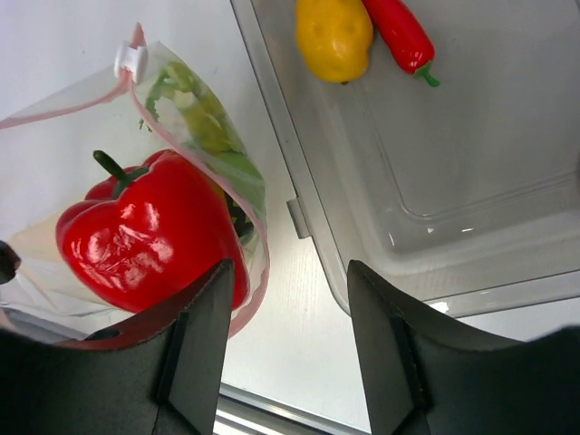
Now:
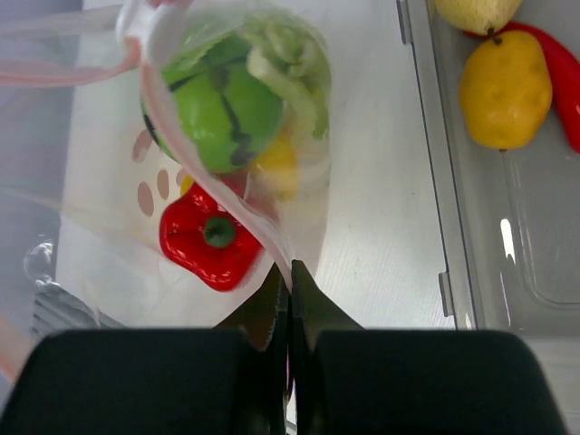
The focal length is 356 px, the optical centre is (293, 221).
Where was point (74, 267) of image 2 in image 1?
[21, 284]
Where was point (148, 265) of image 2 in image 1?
hidden
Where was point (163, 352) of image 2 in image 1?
on the gripper
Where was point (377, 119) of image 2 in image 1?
[246, 80]
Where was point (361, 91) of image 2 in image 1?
[228, 58]
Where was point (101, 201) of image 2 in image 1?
[32, 214]
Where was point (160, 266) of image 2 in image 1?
hidden
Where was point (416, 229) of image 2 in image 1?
hidden
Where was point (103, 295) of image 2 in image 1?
[52, 305]
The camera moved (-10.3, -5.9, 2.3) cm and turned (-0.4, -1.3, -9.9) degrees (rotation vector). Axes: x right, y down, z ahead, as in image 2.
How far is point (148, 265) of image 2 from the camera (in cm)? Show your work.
In image 1: hidden, so can't triangulate
Depth by eye ≈ 55.2 cm
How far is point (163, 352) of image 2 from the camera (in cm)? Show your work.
In image 1: it moves with the camera, so can't triangulate
Depth by eye ≈ 3.3 cm
